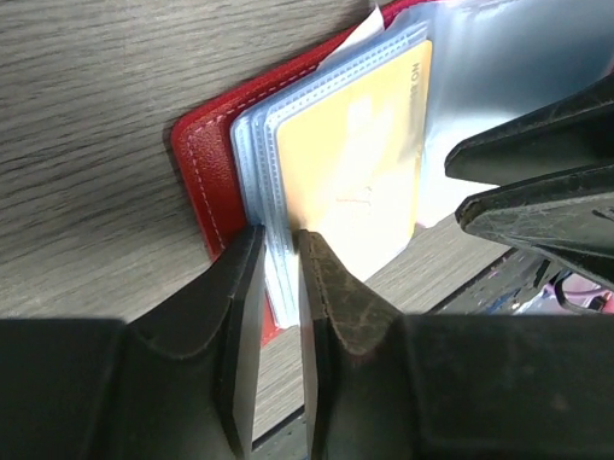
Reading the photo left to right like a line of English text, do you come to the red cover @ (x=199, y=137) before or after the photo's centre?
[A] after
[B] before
[B] before

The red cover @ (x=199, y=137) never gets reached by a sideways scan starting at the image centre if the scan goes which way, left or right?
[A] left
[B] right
[B] right

